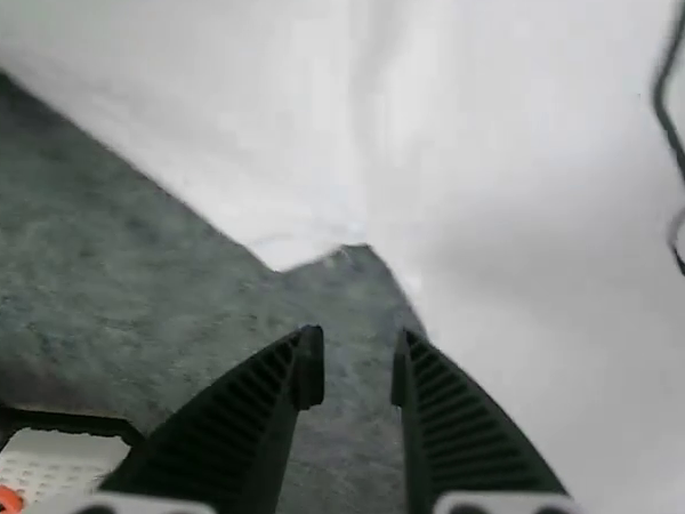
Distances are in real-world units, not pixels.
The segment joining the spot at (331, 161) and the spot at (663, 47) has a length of 4.0 in.
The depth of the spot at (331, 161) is 6.7 in.
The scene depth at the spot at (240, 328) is 8.4 in.
